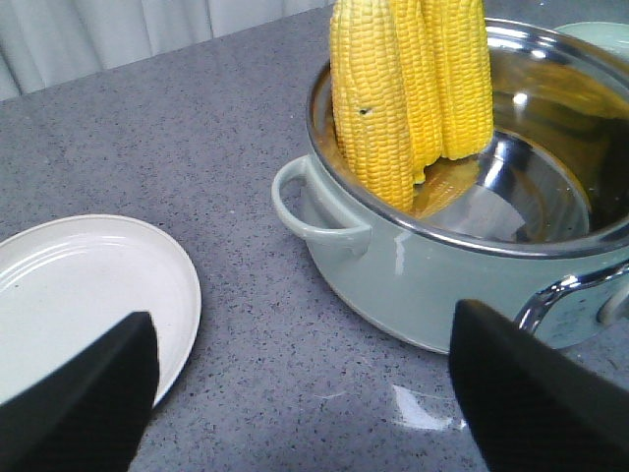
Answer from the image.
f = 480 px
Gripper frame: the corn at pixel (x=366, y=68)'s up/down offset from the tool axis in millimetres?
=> up: 45
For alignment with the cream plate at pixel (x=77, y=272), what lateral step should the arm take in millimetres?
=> left: 176
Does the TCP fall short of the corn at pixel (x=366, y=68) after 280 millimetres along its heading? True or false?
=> False
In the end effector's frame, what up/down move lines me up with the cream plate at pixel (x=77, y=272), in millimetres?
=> down: 119
